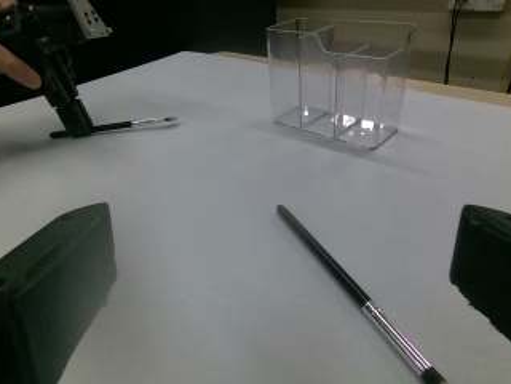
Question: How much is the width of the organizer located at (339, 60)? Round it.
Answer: ~13 cm.

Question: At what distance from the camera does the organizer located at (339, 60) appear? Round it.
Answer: ~30 cm.

